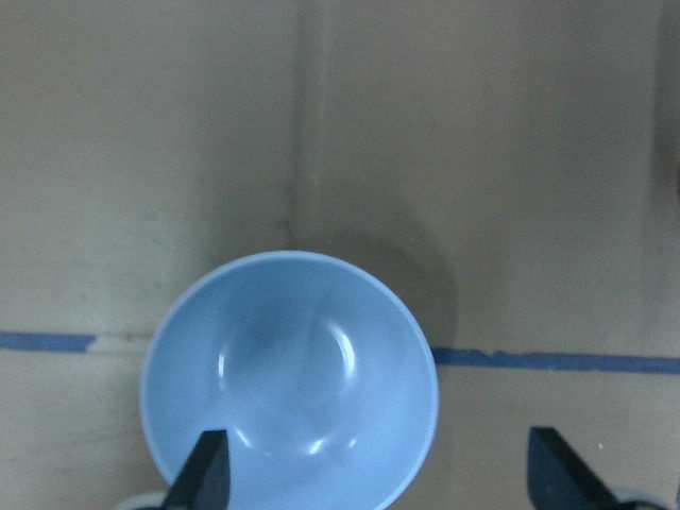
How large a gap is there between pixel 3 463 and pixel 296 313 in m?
0.193

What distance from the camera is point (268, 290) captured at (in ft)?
0.838

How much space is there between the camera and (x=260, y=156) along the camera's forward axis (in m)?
0.276

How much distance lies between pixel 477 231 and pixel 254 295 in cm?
13.3

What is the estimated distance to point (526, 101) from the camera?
0.283m

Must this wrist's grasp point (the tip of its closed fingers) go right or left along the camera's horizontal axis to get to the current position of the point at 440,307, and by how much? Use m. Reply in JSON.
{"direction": "right", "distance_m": 0.045}

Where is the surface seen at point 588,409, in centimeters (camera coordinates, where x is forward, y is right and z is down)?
(30.2, 15.0, 9.6)

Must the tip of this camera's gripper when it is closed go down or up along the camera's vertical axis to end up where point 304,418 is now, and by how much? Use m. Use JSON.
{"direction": "down", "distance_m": 0.033}

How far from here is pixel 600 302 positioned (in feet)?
0.971

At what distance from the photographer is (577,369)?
299 millimetres

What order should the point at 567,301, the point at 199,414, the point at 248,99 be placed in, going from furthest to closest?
1. the point at 567,301
2. the point at 248,99
3. the point at 199,414

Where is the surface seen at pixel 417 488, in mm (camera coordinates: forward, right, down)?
(300, 44, 143)

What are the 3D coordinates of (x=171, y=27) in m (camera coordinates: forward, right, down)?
(0.267, -0.094, -0.124)

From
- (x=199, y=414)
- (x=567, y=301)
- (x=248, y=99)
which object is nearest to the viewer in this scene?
(x=199, y=414)

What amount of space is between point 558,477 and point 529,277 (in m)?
0.181

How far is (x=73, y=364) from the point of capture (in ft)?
0.918

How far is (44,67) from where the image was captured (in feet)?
0.868

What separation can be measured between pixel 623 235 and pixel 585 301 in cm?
4.5

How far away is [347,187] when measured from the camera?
281mm

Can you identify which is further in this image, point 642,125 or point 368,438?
point 642,125

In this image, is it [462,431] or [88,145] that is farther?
[462,431]

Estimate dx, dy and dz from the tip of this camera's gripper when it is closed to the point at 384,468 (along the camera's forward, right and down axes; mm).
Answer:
(91, 8, 51)

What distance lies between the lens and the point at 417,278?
0.288 metres

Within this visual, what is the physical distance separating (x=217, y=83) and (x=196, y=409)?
17.4 cm

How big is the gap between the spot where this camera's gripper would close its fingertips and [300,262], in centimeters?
9.6

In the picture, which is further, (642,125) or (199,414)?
(642,125)

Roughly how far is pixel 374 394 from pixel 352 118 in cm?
15.5
